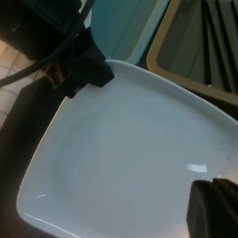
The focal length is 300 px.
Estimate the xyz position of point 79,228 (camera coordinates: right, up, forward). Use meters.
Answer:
(-0.048, -0.133, 0.360)

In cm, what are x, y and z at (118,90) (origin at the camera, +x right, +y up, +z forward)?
(-0.1, 3.2, 33.4)

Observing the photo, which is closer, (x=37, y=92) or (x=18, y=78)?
(x=18, y=78)

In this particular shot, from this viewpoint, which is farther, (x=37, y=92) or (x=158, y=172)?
(x=37, y=92)

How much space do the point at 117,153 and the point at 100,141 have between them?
25 mm

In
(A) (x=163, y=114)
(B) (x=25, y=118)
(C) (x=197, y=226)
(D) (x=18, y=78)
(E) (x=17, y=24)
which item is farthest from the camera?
(B) (x=25, y=118)

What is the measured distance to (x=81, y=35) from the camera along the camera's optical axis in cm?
28.2

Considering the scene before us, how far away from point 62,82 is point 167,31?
25.2cm

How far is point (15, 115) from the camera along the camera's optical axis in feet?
1.553

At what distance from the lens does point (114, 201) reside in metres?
0.361

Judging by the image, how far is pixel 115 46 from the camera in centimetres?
55.9

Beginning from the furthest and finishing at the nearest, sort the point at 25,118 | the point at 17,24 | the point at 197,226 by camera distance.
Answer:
the point at 25,118
the point at 17,24
the point at 197,226

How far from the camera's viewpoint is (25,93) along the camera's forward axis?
0.490m

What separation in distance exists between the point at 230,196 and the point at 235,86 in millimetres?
460

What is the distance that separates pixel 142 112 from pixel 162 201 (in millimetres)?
109

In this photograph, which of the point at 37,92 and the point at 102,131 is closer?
the point at 102,131

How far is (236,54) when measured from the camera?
0.549 m

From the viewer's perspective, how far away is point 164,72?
43.2 centimetres

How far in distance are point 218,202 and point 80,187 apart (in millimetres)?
280

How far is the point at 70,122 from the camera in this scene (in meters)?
0.341

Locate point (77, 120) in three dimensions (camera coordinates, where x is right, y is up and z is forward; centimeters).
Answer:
(-4.8, -0.2, 34.1)

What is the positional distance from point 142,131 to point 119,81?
2.45 inches

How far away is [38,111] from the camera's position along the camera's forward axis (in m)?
0.498
